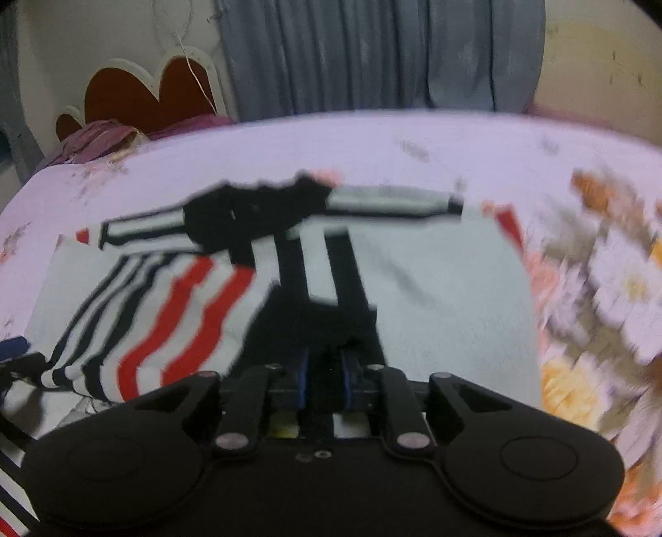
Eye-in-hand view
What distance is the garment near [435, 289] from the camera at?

approximately 0.195 m

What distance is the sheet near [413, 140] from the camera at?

approximately 0.356 m

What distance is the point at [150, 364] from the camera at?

approximately 0.184 m

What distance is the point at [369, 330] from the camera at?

approximately 0.182 m

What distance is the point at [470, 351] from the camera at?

approximately 0.160 m

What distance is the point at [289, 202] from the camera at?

approximately 0.287 m

